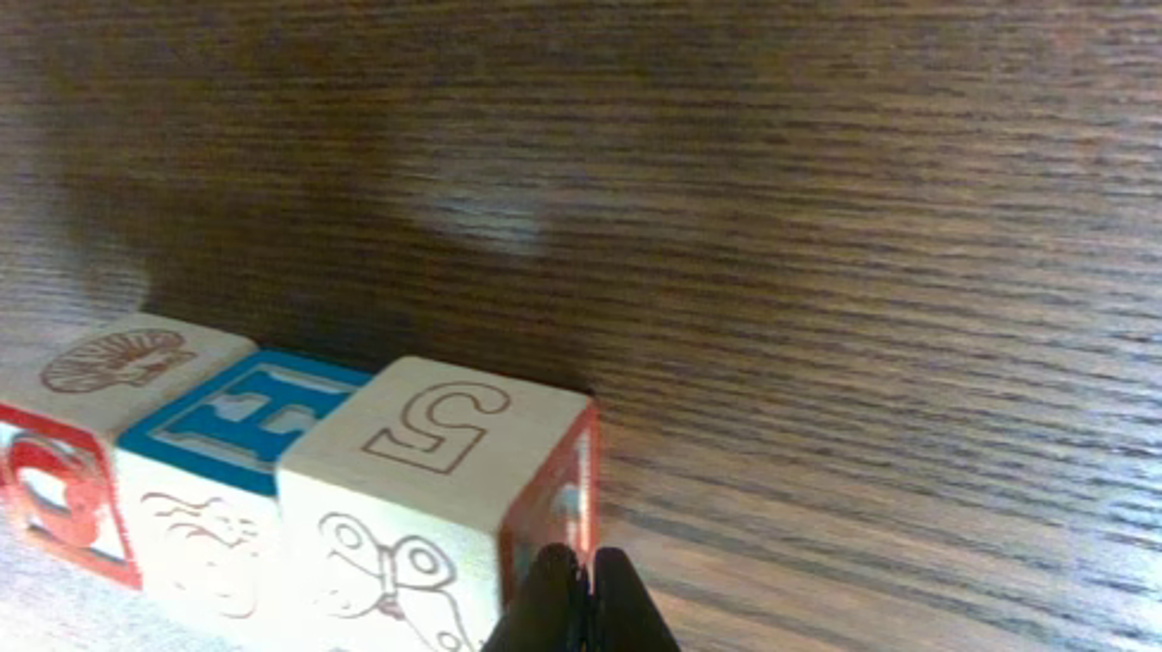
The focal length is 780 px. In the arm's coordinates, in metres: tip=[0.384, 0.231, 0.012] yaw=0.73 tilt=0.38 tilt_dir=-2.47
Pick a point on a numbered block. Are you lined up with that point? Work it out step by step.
Numbered block: at (434, 500)
Where the gripper would land: (630, 491)
Error right in the picture: about -0.014 m
Error up in the picture: about 0.015 m
Picture right, in the arm's axes = (cos(yaw), sin(yaw)) = (cos(0.73), sin(0.73)) = (0.745, 0.667)
Picture up, in the arm's axes = (-sin(yaw), cos(yaw)) = (-0.667, 0.745)
Move = error right * picture right + error up * picture up = -0.014 * (0.745, 0.667) + 0.015 * (-0.667, 0.745) = (-0.020, 0.002) m
Target = tip + move = (0.384, 0.231) + (-0.020, 0.002) = (0.364, 0.233) m
Length of the move = sqrt((-0.020)^2 + 0.002^2) = 0.02010 m
Lined up (within 0.02 m)? 0.02010 >= 0.02, so no
